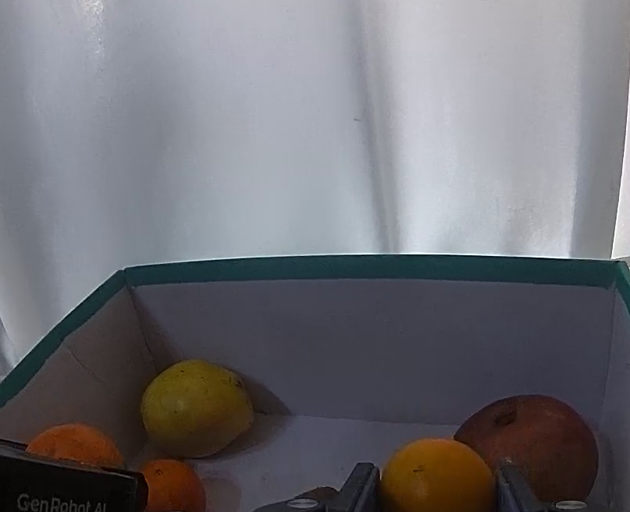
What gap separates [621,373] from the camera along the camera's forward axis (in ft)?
0.768

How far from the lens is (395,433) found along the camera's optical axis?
1.047 feet

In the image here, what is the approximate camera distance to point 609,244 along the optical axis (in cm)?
42.5

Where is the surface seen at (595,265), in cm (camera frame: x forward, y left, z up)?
(24.8, -12.9, -0.2)

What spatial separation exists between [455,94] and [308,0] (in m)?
0.115

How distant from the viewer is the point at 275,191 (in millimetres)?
407

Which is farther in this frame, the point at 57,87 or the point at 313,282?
the point at 57,87

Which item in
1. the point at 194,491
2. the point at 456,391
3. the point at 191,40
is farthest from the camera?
the point at 191,40

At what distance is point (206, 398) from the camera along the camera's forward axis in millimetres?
312

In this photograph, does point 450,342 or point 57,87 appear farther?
point 57,87

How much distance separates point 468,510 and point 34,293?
0.404 m

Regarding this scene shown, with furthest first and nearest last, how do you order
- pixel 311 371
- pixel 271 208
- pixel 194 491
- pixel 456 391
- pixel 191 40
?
pixel 271 208, pixel 191 40, pixel 311 371, pixel 456 391, pixel 194 491

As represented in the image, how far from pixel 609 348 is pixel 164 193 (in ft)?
0.999

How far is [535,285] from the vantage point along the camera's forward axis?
0.262 metres

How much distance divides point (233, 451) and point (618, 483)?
0.218m

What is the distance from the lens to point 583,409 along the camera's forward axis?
279 mm

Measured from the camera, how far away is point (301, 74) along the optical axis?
14.40 inches

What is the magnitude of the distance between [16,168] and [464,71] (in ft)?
1.033

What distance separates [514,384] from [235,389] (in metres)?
0.155

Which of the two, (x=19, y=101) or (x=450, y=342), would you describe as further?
(x=19, y=101)

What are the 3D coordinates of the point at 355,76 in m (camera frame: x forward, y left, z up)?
(0.365, -0.023, 0.116)

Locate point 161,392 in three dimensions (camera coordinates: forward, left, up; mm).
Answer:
(315, 88, -73)

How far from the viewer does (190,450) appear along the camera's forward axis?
0.315m
